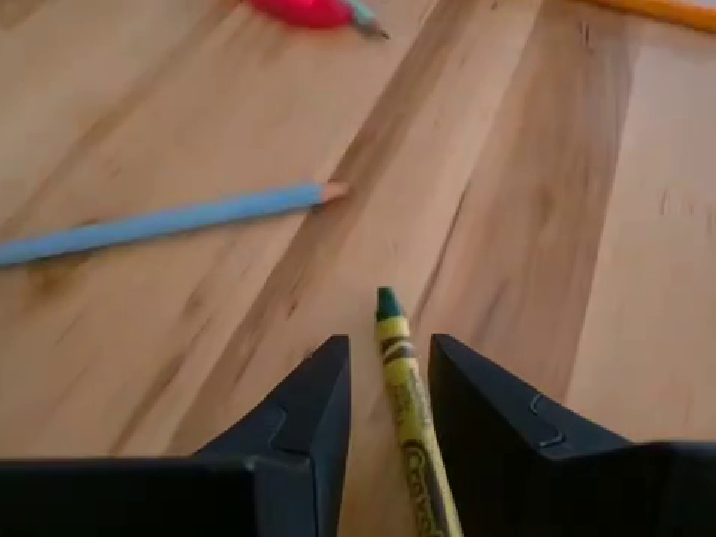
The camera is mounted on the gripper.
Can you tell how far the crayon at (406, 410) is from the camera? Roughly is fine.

12 cm

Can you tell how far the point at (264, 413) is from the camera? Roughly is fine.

7 cm

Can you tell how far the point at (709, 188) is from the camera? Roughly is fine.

16 cm

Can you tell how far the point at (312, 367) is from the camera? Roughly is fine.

9 cm

